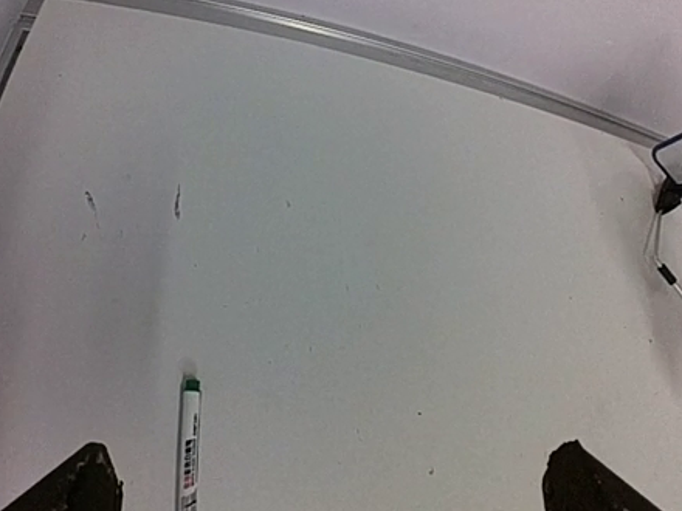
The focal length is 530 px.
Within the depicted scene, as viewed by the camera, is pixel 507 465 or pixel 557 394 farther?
pixel 557 394

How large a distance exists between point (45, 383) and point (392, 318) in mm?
245

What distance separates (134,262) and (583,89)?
0.566m

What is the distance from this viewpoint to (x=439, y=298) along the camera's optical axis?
1.353ft

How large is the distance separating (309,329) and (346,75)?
24.6 cm

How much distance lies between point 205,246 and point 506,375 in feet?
0.834

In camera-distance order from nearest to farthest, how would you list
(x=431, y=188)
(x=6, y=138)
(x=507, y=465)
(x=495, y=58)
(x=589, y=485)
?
1. (x=589, y=485)
2. (x=6, y=138)
3. (x=507, y=465)
4. (x=431, y=188)
5. (x=495, y=58)

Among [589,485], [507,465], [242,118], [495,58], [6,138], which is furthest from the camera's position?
[495,58]

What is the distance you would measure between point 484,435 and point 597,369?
14.8 centimetres

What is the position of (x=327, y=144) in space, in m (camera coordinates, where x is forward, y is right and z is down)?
(0.431, -0.011, -0.092)

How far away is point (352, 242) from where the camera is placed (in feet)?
1.323

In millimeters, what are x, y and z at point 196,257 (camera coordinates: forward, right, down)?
(353, -99, 2)

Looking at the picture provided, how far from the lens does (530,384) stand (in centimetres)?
41.3

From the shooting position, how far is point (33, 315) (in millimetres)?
296

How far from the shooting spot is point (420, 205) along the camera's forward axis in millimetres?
443

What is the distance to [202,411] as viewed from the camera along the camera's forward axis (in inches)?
12.43

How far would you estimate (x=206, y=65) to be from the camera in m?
0.419

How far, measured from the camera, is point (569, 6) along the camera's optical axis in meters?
0.485

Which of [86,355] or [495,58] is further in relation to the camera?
[495,58]

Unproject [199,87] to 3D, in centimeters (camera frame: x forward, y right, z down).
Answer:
(40.7, -11.7, -13.7)

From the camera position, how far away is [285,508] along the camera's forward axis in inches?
12.18

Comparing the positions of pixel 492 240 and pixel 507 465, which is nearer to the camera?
pixel 507 465

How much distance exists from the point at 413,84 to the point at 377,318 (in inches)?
9.76
